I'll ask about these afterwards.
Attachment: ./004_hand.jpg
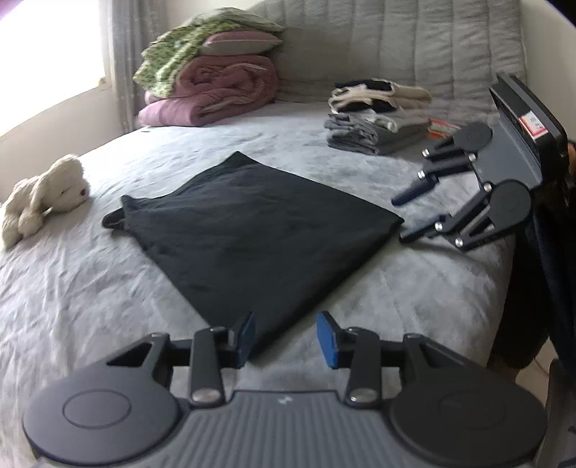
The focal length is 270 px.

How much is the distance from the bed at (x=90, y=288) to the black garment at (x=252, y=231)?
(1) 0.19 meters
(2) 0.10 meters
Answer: 1
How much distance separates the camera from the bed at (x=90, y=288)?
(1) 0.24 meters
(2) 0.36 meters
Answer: 1
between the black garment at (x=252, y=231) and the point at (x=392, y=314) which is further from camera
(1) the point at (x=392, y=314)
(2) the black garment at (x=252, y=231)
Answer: 2
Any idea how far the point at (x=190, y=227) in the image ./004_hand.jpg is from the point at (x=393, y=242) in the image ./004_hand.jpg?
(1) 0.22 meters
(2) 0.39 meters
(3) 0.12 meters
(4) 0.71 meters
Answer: 1
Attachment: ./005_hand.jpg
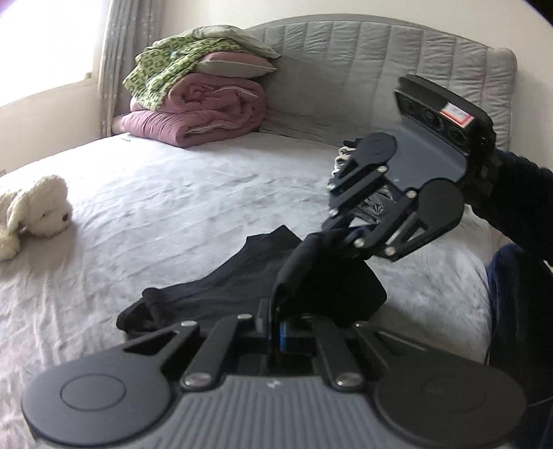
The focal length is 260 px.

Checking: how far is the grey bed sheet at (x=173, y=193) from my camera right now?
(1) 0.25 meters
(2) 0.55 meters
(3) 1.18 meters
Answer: 2
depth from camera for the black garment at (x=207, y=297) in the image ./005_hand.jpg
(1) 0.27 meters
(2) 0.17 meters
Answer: 1
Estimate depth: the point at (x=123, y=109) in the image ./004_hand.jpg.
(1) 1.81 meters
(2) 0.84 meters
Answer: 1
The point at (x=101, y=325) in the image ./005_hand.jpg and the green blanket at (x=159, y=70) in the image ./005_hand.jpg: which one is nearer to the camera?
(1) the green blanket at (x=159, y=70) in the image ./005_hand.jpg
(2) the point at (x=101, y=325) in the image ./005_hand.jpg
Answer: 2
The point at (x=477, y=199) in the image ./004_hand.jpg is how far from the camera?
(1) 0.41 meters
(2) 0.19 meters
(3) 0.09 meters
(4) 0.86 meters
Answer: 2
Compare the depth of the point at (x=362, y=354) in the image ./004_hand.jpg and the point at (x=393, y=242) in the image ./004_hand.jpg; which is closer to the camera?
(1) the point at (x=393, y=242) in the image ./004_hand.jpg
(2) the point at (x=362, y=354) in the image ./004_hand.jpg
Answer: 2
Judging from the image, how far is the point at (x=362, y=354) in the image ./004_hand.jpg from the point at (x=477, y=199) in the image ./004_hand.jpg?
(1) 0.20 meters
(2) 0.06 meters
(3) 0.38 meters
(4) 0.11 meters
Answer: 1
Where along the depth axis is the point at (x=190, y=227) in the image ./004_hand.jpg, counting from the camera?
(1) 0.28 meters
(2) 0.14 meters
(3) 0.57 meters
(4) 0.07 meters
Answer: 1
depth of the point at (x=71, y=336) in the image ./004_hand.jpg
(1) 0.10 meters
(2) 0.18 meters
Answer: 2
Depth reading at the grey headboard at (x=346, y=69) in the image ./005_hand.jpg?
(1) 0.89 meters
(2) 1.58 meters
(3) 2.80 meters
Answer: 1
